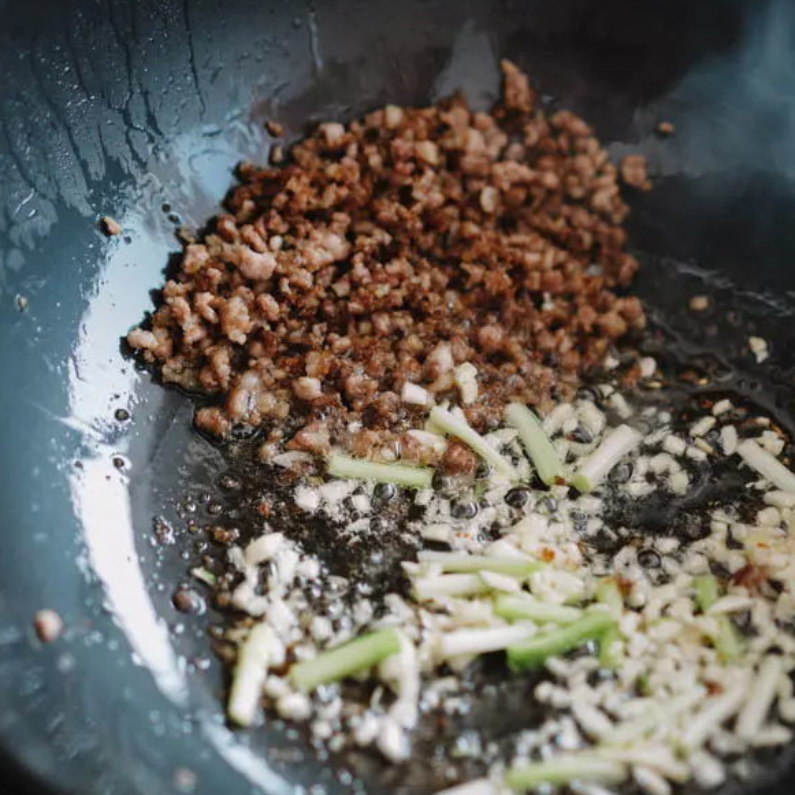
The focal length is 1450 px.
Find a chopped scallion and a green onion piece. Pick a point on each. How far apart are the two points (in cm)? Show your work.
Chopped scallion: pixel (565, 772), depth ≈ 29.6 cm
Green onion piece: pixel (482, 563), depth ≈ 32.7 cm
Difference in the image plane ≈ 4.3 cm
Depth difference = 32.7 - 29.6 = 3.1 cm
Distance = sqrt(difference in the image plane^2 + depth difference^2) = sqrt(4.3^2 + 3.1^2) = 5.3 cm
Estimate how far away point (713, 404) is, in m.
0.371
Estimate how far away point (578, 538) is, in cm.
34.0
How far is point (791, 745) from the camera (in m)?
0.308
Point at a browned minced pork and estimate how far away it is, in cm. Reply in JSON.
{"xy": [402, 272], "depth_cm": 37.1}
